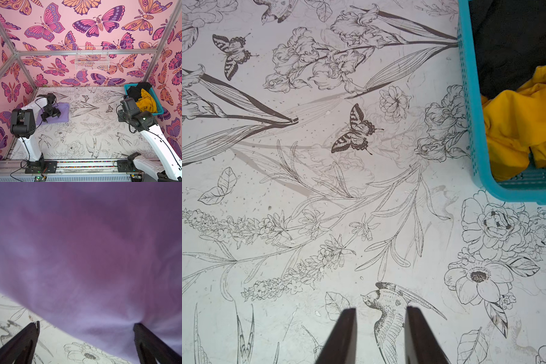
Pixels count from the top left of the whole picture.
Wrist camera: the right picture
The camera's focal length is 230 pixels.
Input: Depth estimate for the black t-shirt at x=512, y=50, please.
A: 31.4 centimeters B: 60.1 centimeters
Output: A: 31.4 centimeters
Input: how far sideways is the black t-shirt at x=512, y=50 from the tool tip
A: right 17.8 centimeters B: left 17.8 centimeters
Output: A: right 17.8 centimeters
